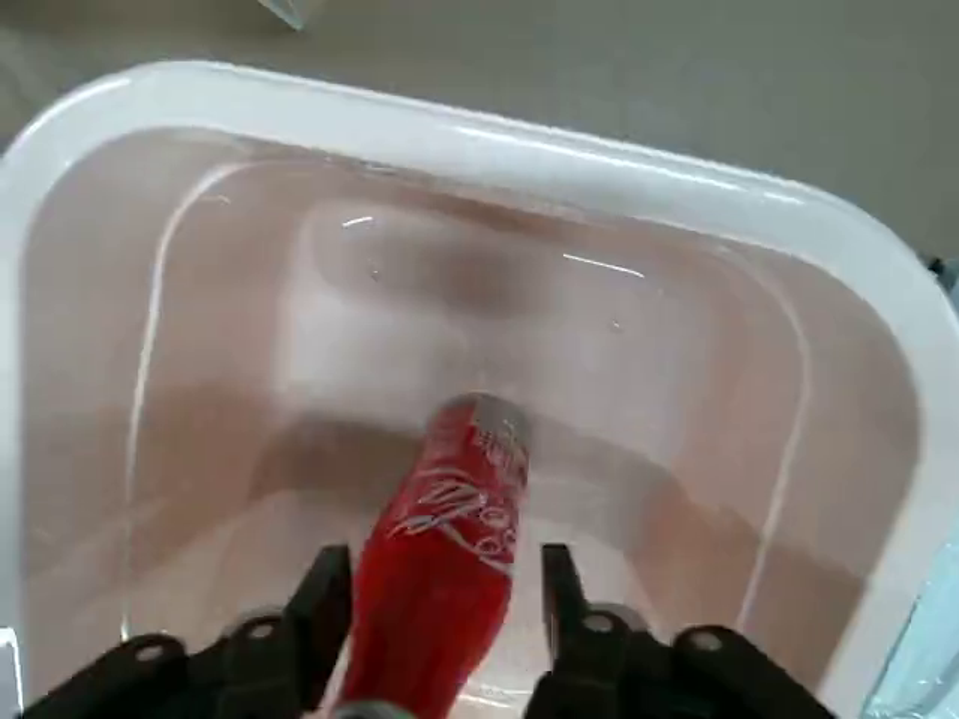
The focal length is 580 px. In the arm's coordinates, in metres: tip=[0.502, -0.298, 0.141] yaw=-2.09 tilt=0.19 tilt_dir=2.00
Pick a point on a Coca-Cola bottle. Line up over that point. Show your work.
Coca-Cola bottle: pixel (442, 556)
Going straight down, the gripper lands at: (461, 523)
Gap right in the image ≈ -0.003 m
Gap up in the image ≈ -0.003 m
Image right, in the arm's axes = (cos(yaw), sin(yaw)) = (cos(-2.09), sin(-2.09)) = (-0.496, -0.868)
Image up, in the arm's axes = (-sin(yaw), cos(yaw)) = (0.868, -0.496)
Move = gap right · image right + gap up · image up = -0.003 · (-0.496, -0.868) + (-0.003) · (0.868, -0.496) = (-0.001, 0.004) m
Target = tip + move = (0.502, -0.298) + (-0.001, 0.004) = (0.501, -0.294) m
Length of the move = √((-0.001)² + 0.004²) = 0.004 m
Lined up before moving (within 0.02 m)? 0.004 < 0.02, so yes
